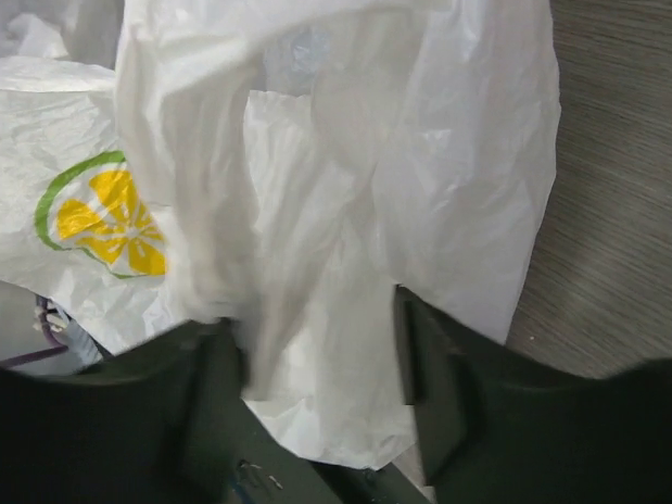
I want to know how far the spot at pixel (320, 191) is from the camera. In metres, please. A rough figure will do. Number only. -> 0.14
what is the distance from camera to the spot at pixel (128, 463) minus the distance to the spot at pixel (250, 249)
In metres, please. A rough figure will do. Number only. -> -0.06
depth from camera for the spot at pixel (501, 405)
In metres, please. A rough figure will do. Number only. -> 0.06
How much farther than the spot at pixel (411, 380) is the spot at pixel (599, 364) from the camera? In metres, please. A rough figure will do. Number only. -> 0.07
